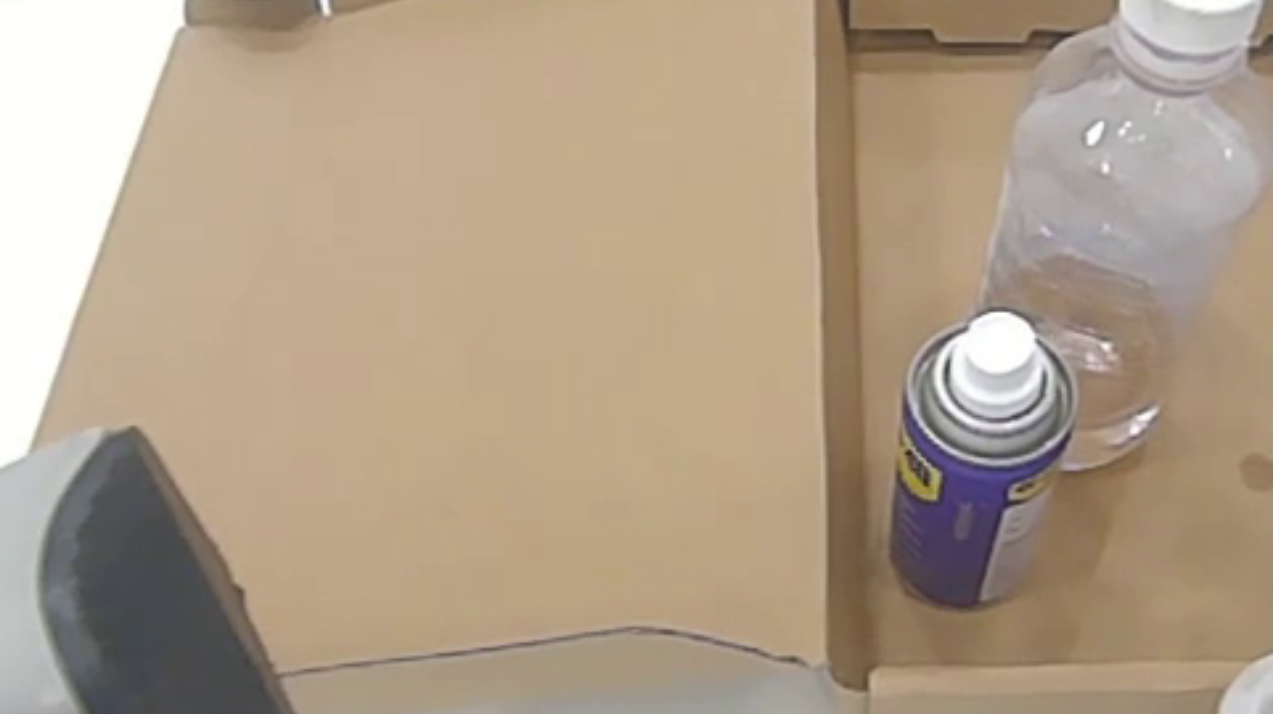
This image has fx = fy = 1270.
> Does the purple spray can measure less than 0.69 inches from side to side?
No.
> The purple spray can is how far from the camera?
12.6 inches.
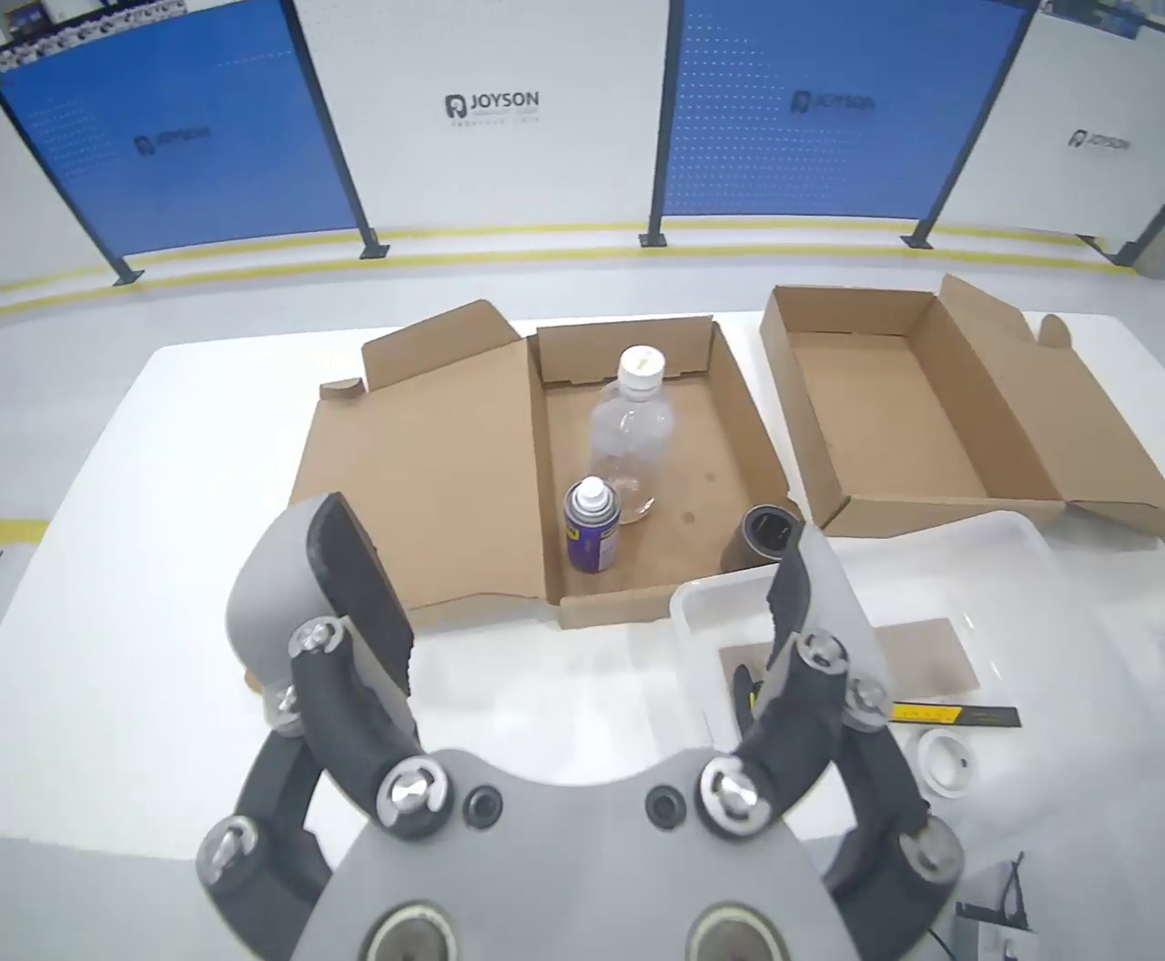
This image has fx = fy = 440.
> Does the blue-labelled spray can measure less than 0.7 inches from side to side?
No.
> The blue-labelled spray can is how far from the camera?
13.3 inches.
